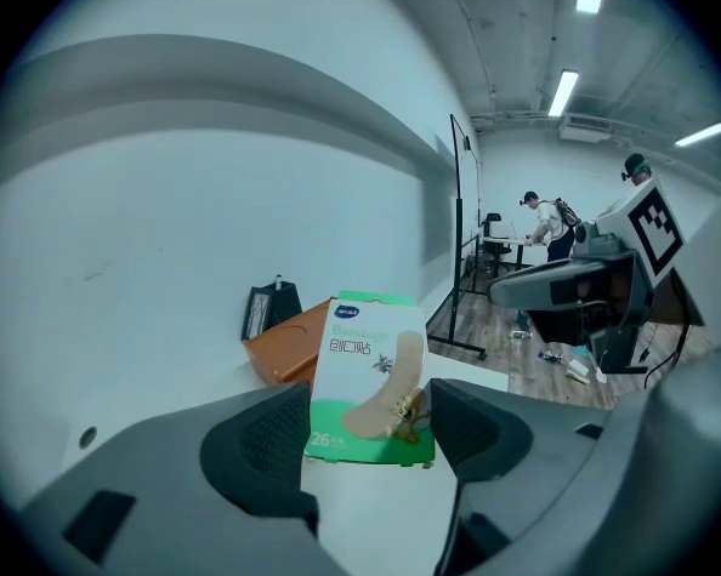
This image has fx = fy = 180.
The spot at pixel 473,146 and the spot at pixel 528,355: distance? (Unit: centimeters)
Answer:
Straight line: 391.1 centimeters.
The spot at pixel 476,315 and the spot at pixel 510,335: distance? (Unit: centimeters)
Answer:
Straight line: 51.4 centimeters.
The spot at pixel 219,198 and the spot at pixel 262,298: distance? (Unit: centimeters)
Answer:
Straight line: 30.1 centimeters.
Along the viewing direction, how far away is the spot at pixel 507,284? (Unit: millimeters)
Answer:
Looks like 136 millimeters.
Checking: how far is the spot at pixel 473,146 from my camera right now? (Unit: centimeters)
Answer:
Depth: 278.1 centimeters.
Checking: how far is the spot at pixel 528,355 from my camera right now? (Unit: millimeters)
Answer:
That's 1223 millimeters.
